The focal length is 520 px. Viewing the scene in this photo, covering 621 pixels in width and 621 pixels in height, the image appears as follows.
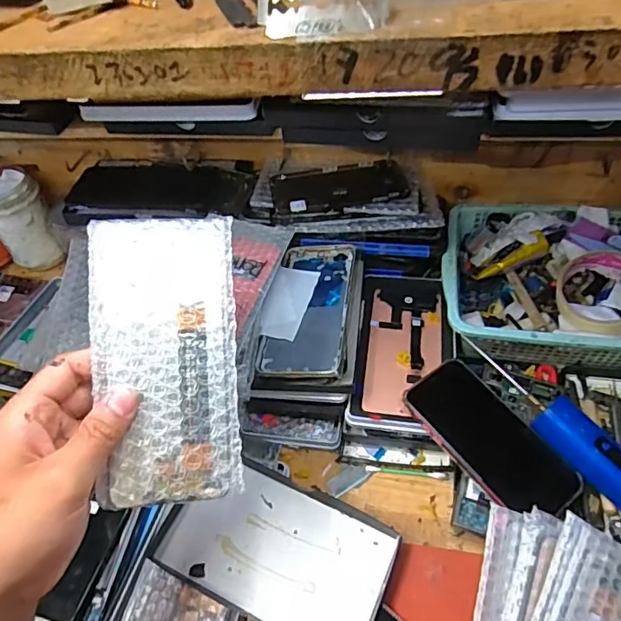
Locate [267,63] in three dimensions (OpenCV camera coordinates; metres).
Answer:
(-0.014, -0.083, 0.173)

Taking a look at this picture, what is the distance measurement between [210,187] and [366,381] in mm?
271

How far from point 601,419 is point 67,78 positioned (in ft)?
1.638

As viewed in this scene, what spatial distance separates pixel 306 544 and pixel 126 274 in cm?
26.3

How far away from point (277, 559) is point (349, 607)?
0.066m

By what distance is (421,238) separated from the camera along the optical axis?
0.541 meters

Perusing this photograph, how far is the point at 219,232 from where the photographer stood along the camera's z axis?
1.080 ft

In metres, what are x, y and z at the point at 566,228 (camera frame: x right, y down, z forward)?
(0.280, -0.090, 0.564)

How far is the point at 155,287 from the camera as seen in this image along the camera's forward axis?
321mm

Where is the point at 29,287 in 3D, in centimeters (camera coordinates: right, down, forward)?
(-36.9, -3.0, 67.6)

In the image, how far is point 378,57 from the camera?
6.51 inches

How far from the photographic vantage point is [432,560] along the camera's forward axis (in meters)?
0.421

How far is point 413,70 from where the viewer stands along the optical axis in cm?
16.7

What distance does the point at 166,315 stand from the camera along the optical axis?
1.058ft

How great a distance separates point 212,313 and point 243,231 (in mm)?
195

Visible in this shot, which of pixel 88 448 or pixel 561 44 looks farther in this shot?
pixel 88 448

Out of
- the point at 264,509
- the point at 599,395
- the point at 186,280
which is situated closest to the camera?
the point at 186,280

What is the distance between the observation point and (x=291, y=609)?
15.51 inches

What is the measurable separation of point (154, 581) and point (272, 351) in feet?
0.683

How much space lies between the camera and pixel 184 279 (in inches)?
12.81

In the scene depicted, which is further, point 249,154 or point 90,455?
point 249,154

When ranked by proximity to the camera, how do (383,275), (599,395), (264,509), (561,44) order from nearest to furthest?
(561,44) → (264,509) → (599,395) → (383,275)

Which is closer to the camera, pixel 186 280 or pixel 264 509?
pixel 186 280
